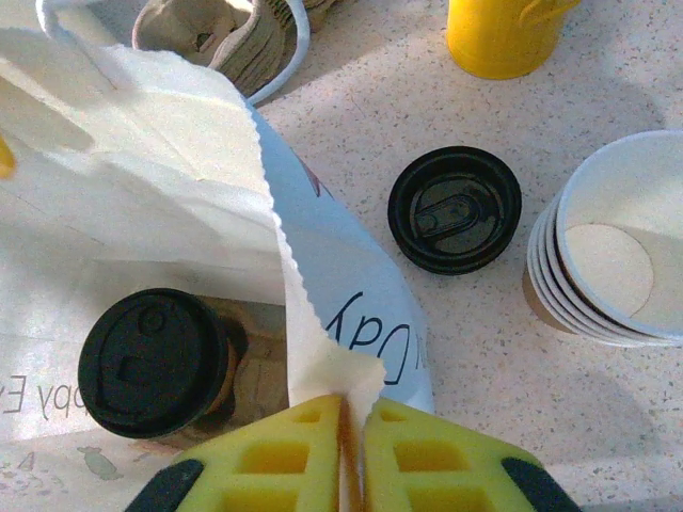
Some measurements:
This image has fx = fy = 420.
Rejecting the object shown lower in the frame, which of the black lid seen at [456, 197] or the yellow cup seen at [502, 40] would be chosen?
The yellow cup
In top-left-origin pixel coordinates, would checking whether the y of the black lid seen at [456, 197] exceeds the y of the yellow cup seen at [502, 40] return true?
Yes
